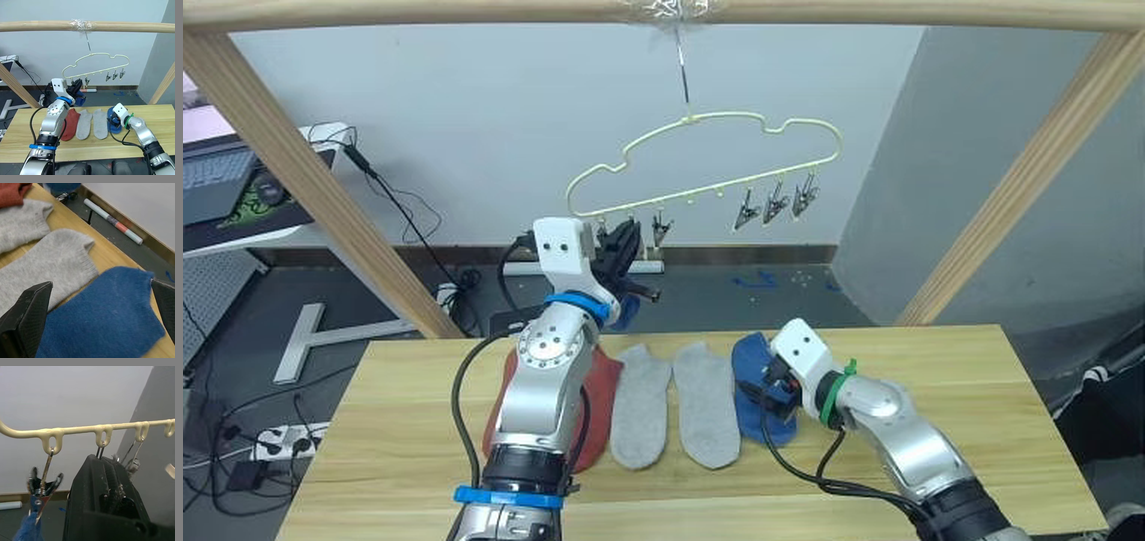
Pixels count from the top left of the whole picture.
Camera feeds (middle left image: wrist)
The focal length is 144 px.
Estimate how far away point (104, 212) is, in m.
1.091
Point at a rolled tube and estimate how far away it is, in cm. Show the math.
Location: (113, 221)
Opposite edges: (84, 199), (142, 243)
Size in pixels = √((142 − 84)² + (243 − 199)²) = 73 px
Physical size ≈ 56.9 cm
Depth = focal length × physical size / size in pixels = 144 × 56.9 / 73 = 112.2 cm
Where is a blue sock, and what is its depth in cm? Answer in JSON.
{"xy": [108, 318], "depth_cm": 15.9}
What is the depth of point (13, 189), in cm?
22.2
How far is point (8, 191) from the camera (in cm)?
21.9
